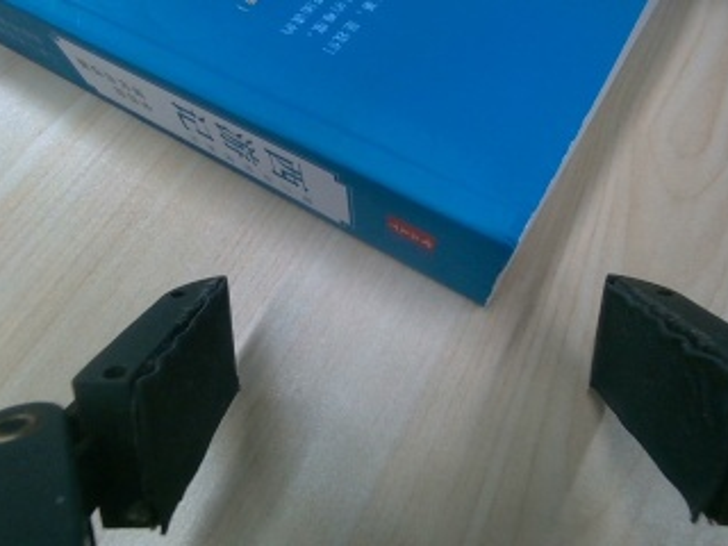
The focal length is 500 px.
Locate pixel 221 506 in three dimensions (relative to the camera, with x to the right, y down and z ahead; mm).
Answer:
(-28, 47, 98)

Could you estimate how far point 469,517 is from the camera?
97 millimetres

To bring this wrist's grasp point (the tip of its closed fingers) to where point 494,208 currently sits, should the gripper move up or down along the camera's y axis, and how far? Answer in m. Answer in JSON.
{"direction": "up", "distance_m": 0.019}

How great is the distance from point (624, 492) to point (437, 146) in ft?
0.256

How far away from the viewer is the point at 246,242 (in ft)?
0.399

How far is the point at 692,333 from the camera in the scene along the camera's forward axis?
0.224ft

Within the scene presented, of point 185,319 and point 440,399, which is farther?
point 440,399

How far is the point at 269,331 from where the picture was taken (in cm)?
11.2

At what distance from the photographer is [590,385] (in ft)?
0.348

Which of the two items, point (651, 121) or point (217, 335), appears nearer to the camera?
point (217, 335)

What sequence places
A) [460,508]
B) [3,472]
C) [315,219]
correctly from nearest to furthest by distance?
[3,472] → [460,508] → [315,219]

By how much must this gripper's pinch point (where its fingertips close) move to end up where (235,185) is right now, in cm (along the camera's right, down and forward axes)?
(-4.4, -3.0, 1.5)

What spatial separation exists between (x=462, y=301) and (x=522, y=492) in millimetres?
42

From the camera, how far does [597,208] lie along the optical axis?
0.407 feet

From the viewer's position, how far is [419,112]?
0.098 m

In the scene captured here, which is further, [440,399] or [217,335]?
[440,399]

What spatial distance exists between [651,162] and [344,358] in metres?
0.096

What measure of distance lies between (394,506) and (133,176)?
10.4 cm

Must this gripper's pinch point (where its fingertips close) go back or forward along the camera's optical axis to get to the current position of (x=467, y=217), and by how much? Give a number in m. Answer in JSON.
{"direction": "back", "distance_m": 0.026}

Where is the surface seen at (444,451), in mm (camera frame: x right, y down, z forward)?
(17, 37, 101)

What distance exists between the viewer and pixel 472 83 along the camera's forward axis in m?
0.100

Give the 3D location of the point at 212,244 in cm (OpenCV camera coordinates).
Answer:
(-3.7, -0.7, 12.2)

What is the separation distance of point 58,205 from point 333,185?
77mm

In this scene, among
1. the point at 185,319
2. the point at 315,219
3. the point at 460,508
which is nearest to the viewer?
the point at 185,319

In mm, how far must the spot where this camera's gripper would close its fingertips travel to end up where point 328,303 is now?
18

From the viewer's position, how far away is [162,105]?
0.117 meters

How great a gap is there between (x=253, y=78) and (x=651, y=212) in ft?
0.331
